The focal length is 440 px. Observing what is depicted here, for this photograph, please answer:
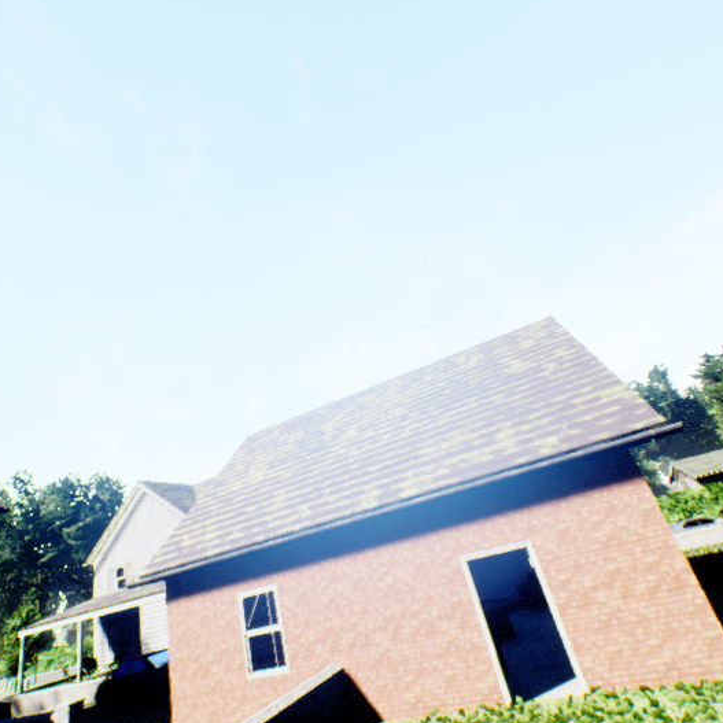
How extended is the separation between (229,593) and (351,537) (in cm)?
320

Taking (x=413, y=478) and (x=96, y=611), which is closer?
(x=413, y=478)

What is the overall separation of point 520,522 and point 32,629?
101 ft

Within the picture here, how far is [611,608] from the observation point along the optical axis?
22.8 feet

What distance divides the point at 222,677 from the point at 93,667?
2120cm

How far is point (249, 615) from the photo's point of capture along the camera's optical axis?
1217cm

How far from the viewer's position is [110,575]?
29.6m

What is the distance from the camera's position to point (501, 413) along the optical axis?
9.66m

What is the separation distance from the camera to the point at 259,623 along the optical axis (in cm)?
1246

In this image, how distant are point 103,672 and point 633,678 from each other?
103 ft

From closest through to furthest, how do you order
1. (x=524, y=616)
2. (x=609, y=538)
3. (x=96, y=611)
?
(x=609, y=538), (x=524, y=616), (x=96, y=611)

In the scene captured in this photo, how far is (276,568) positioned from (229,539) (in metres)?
1.41

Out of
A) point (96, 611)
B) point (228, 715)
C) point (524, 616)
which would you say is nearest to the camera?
point (228, 715)

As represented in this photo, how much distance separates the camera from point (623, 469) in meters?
7.44

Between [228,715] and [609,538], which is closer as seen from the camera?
[609,538]

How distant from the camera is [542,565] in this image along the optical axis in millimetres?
7438

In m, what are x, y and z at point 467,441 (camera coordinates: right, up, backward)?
(2.16, -1.71, -9.24)

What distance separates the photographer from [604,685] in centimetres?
669

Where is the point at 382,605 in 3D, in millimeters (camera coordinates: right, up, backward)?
(363, -4613, -8175)

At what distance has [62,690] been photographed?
20.5m

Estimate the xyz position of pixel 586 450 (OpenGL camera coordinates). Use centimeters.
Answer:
(360, -149, -732)

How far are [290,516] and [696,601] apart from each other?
7.06 m

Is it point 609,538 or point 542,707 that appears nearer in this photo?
point 542,707
